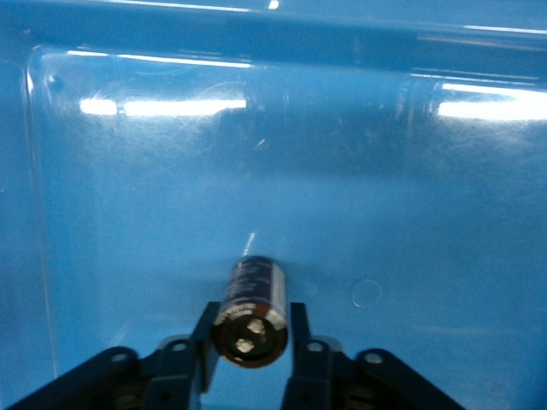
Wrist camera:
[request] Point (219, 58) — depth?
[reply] About 5.7 inches.
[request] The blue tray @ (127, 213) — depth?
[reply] About 6.4 inches.
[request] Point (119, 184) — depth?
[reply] About 6.3 inches.
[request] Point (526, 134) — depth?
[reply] About 5.9 inches.
